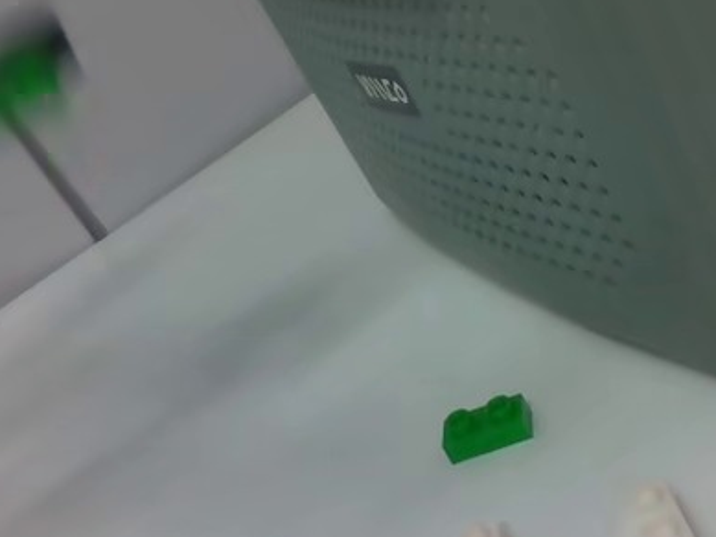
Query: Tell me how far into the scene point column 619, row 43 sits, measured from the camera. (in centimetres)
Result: 28.7
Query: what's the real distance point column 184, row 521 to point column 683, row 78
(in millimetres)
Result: 279
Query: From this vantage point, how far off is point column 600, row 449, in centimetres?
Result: 36.8
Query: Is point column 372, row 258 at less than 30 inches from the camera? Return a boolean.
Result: true
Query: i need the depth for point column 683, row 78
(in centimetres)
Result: 28.6
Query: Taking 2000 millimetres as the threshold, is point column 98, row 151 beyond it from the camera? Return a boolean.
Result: false
